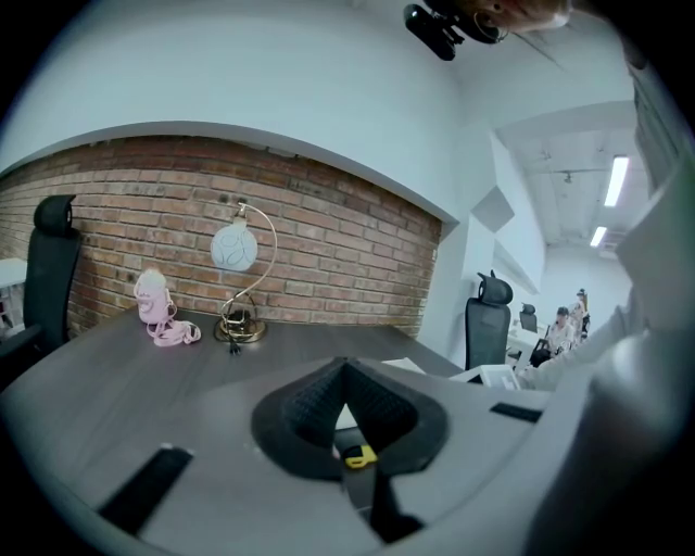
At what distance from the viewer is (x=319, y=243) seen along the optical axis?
0.661 m

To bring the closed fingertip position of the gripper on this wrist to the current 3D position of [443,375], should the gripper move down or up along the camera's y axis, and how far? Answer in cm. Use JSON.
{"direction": "down", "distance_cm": 26.9}

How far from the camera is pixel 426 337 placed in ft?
3.018

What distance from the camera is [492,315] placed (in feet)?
2.370

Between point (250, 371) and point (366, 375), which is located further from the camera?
point (250, 371)

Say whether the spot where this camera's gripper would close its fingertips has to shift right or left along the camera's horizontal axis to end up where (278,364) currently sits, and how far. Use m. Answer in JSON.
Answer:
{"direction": "left", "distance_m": 0.185}

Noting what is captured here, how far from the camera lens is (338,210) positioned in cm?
67.0

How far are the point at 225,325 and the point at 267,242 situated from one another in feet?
1.074

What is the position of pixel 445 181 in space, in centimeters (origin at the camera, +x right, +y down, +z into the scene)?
(53.4, -51.4, 73.1)

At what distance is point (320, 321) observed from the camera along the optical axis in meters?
0.709

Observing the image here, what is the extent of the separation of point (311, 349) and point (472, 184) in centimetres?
116.0

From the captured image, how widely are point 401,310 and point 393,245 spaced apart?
0.360 m

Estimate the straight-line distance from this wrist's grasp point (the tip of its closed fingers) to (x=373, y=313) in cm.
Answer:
72.5

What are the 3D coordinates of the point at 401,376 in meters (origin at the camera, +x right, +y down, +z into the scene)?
(0.028, 0.050, 0.073)

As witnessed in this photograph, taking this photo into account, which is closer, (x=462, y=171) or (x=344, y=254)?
(x=344, y=254)

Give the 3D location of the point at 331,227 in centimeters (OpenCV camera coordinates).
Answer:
(-6.2, -21.0, 67.0)

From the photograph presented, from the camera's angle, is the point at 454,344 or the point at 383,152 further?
the point at 454,344

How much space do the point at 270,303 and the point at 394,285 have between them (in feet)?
1.978

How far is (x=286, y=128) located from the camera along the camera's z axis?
0.415 m

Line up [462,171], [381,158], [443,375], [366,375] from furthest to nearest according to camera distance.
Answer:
[462,171] > [381,158] > [443,375] > [366,375]

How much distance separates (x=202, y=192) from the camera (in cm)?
45.2

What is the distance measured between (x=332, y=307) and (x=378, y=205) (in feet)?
1.727

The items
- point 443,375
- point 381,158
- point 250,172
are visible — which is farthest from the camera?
point 381,158

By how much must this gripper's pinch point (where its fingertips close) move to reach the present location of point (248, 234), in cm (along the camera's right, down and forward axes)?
(-28.1, -17.4, 30.0)

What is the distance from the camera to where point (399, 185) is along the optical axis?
62.6cm

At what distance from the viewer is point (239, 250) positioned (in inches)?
14.91

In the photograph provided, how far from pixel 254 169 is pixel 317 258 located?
0.436 m
